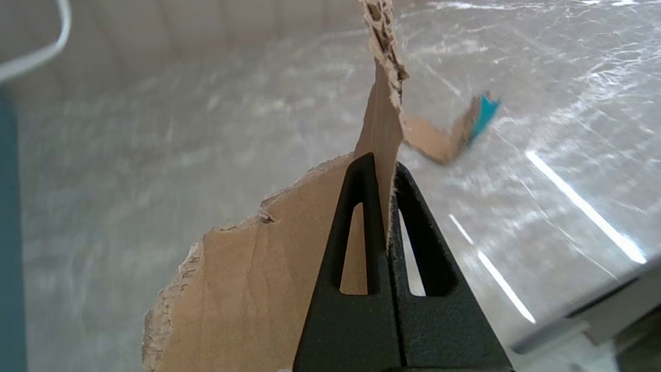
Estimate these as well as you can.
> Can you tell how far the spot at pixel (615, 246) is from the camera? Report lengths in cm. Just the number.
38.6
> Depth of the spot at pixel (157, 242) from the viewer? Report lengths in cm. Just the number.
39.5
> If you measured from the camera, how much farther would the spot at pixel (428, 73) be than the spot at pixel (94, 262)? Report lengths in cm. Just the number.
18.6
